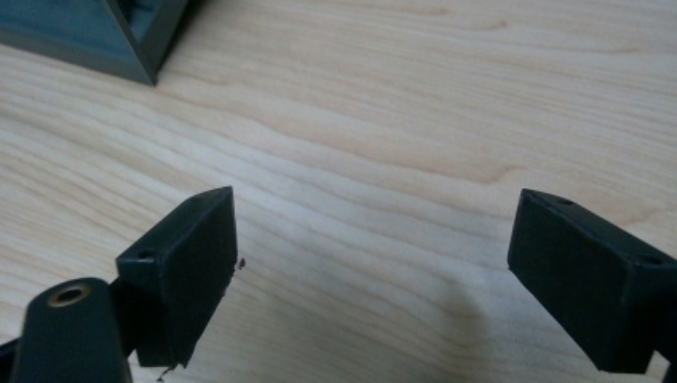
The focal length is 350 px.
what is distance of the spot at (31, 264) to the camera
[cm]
12.2 centimetres.
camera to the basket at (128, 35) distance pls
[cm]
14.7 centimetres.
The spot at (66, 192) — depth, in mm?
136 millimetres.
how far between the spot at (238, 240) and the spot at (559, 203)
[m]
0.100 metres.
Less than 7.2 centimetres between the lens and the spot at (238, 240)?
No.
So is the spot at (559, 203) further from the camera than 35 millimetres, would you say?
Yes.
